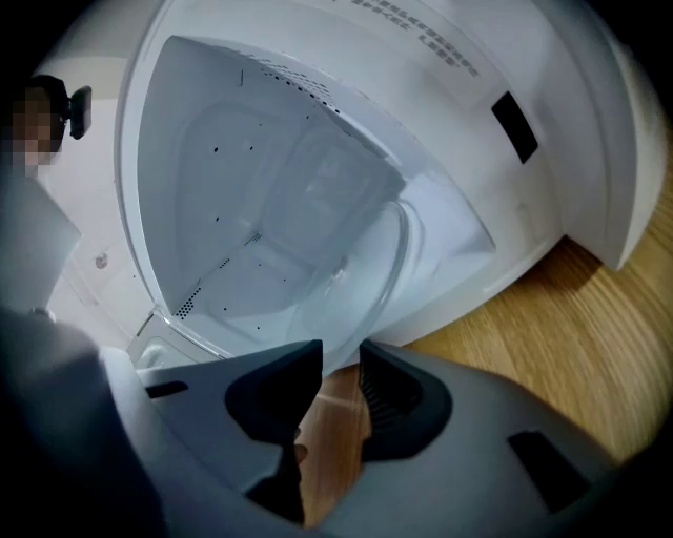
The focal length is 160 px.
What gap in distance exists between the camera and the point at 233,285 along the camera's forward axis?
0.802 feet

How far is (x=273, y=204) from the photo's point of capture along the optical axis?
0.928ft

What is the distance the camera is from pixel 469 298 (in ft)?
0.220

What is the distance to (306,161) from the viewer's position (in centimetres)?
23.1

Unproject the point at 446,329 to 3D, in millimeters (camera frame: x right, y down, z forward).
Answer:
(74, 45, 96)

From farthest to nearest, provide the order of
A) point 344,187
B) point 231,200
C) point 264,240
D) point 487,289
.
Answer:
point 264,240 > point 344,187 > point 231,200 > point 487,289

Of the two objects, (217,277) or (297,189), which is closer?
(217,277)

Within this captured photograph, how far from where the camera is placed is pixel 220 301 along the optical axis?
0.211 metres

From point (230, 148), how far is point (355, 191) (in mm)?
199

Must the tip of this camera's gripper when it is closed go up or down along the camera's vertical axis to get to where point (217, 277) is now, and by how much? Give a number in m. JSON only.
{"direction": "up", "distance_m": 0.032}

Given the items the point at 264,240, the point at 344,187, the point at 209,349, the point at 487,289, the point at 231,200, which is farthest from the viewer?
the point at 264,240

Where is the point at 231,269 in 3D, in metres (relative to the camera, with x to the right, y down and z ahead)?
(-0.201, 0.008, 0.255)

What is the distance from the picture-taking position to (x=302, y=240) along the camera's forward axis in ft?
1.101

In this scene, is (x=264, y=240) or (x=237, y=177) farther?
(x=264, y=240)

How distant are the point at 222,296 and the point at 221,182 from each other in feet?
0.563

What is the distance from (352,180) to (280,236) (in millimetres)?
193

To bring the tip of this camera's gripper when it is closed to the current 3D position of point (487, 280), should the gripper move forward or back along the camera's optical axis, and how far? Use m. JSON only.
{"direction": "back", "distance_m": 0.047}

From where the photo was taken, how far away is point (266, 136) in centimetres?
15.7

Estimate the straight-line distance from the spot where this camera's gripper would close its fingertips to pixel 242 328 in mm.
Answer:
187

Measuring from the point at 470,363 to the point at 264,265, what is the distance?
0.352 meters

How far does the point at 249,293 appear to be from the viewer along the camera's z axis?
0.854 ft

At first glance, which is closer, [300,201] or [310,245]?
[300,201]

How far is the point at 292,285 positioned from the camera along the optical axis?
336 mm

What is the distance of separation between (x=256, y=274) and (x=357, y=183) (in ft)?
0.840

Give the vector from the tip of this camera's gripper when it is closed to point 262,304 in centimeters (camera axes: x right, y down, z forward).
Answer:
(-13.8, 1.8, 15.9)

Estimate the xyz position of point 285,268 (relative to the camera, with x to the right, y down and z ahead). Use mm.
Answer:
(-130, 7, 350)

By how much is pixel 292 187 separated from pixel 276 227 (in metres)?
0.097
